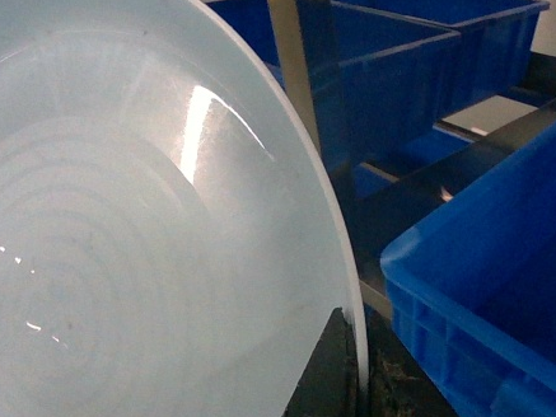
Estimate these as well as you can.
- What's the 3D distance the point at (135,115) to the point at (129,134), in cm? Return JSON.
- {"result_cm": 0.5}
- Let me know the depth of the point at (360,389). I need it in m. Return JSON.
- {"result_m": 0.085}
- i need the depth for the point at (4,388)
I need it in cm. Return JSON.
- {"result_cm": 14.2}
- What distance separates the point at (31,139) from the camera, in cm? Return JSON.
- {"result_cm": 14.3}
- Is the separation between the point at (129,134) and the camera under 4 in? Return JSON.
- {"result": false}
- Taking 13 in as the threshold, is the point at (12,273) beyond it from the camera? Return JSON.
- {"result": false}
